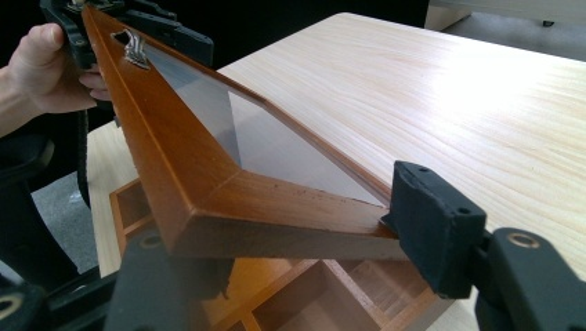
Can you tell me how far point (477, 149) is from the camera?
0.312m

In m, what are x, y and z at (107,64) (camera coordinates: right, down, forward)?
(-0.072, -0.039, 0.115)

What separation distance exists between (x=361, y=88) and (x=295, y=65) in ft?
0.520

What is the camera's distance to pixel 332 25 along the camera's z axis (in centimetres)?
64.7

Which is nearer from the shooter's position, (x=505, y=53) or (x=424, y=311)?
(x=424, y=311)

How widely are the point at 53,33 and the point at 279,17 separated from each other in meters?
0.838

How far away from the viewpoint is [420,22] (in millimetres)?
1329

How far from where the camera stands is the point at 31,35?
260mm

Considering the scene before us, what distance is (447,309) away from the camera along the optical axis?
21.3 cm

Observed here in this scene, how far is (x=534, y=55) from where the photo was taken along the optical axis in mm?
414

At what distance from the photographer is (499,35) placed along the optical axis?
1.766 meters

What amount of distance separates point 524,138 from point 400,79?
18.4 cm

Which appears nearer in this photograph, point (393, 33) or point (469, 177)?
point (469, 177)

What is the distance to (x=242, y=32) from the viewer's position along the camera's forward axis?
3.116ft

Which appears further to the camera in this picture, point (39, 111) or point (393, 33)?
point (393, 33)

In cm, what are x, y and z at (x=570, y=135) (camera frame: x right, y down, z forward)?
(28.0, -3.0, 30.1)

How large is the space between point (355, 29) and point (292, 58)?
0.151m
